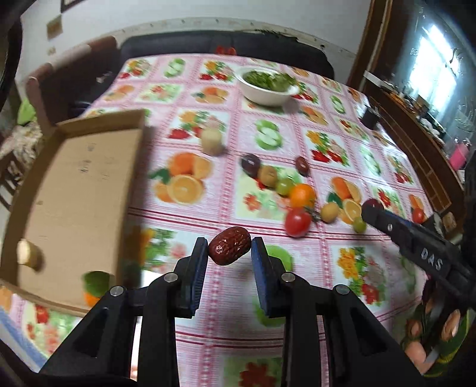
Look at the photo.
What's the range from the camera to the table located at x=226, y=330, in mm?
133

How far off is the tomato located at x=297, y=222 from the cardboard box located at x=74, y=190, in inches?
11.3

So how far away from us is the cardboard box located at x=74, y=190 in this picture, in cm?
18.8

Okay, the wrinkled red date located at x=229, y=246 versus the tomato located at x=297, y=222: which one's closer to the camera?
wrinkled red date

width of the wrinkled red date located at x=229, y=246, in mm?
22

